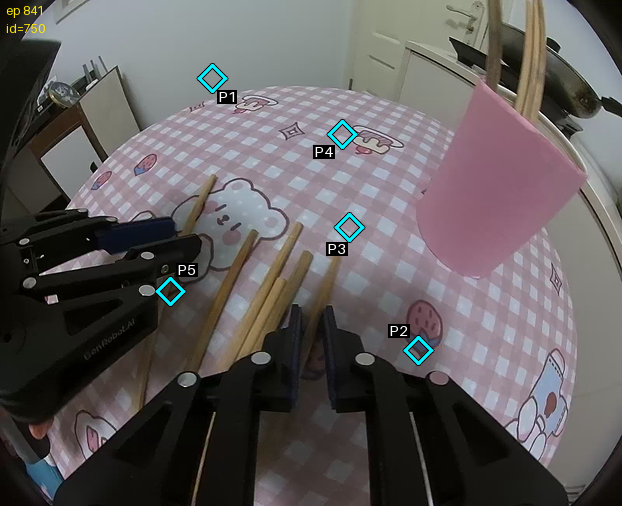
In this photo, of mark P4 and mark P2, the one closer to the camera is mark P2.
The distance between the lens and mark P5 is 129 millimeters.
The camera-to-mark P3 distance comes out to 154 millimeters.
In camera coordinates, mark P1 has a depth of 1030 millimeters.
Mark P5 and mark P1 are 1446 millimeters apart.
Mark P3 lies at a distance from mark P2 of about 87 millimeters.
